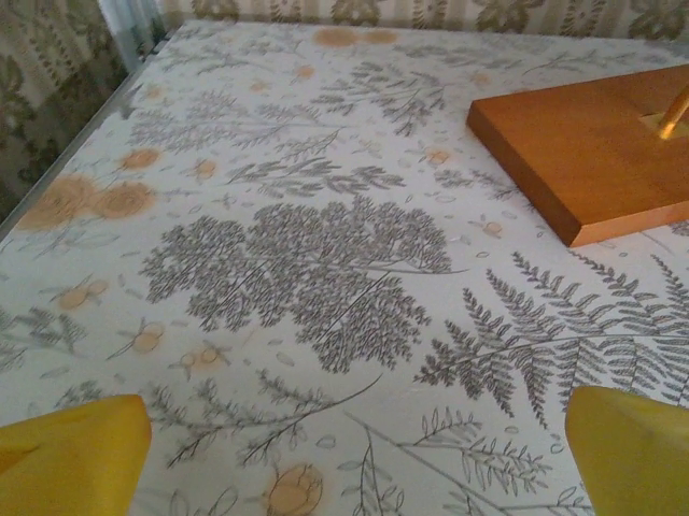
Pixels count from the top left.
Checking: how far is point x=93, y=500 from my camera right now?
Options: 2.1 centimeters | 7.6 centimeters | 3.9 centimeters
7.6 centimeters
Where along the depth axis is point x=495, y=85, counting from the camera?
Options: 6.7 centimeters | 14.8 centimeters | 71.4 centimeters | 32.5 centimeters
32.5 centimeters
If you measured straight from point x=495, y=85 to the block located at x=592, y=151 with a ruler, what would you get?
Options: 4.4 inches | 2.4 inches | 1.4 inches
4.4 inches
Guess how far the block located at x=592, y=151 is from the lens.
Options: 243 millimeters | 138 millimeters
243 millimeters
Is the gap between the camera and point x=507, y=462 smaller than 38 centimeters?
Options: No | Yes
Yes
